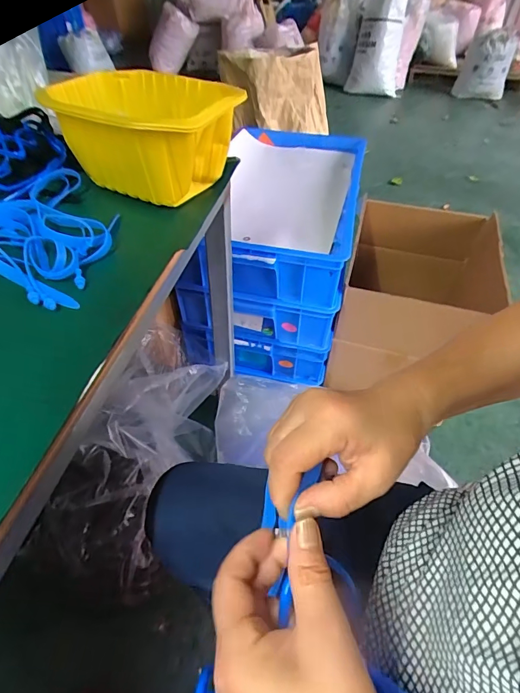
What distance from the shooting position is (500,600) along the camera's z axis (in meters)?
0.212

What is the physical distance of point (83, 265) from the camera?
446 millimetres

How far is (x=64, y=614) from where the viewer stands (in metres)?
0.782

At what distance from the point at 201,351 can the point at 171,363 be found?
0.084 metres

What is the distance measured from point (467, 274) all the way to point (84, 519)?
51.49 inches

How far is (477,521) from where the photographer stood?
0.245m

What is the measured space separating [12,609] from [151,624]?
26.7 centimetres

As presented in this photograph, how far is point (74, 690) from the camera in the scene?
0.714 meters

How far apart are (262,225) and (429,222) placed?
20.31 inches

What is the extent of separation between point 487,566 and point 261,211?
1164 millimetres

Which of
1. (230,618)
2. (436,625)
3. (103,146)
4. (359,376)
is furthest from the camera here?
(359,376)

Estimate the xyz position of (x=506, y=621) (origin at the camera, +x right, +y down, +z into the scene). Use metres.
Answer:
(0.129, 0.145, 0.205)

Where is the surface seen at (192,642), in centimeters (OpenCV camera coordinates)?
(-13.3, 58.7, 77.3)

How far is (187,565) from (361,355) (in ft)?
2.413

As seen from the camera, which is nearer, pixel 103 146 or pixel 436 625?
pixel 436 625

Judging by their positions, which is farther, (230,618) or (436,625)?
(436,625)

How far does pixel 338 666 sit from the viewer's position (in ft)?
0.556

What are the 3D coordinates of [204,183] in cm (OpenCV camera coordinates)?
(-7.8, -23.2, 55.4)

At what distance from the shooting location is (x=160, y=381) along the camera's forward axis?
845 mm

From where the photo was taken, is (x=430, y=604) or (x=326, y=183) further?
(x=326, y=183)

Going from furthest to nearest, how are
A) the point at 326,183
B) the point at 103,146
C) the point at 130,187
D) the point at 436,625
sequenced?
the point at 326,183 → the point at 130,187 → the point at 103,146 → the point at 436,625

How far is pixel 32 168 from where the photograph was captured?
575mm

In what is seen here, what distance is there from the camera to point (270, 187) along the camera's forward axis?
117.6cm
